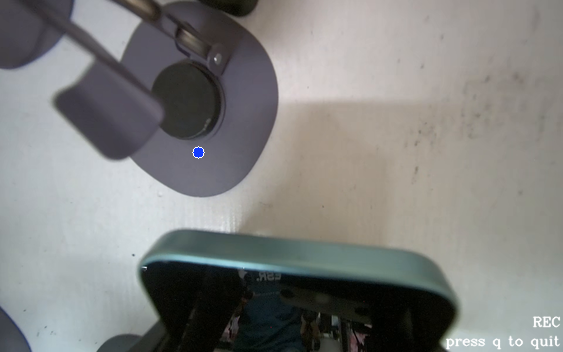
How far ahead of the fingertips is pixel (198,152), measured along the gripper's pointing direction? About 33 millimetres along the axis.
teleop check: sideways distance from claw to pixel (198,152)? Around 46 millimetres to the left.
